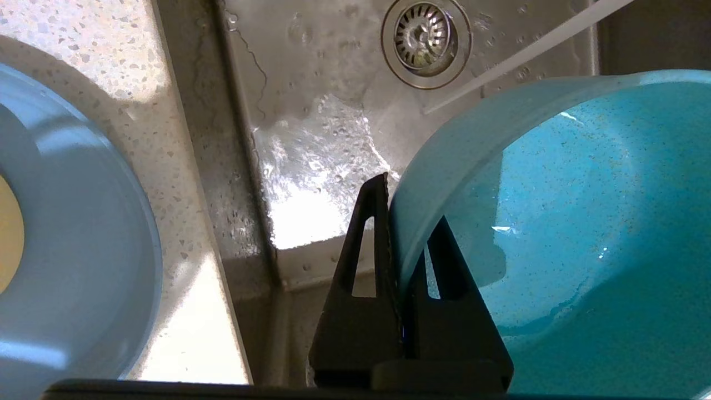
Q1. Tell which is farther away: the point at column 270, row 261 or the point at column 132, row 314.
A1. The point at column 270, row 261

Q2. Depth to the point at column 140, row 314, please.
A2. 18.3 cm

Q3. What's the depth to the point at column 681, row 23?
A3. 38.5 cm

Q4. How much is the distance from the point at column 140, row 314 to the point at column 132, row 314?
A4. 0.7 cm

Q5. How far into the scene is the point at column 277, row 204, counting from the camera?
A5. 42.7 cm

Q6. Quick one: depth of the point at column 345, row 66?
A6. 42.6 cm

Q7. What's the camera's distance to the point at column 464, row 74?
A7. 45.7 cm

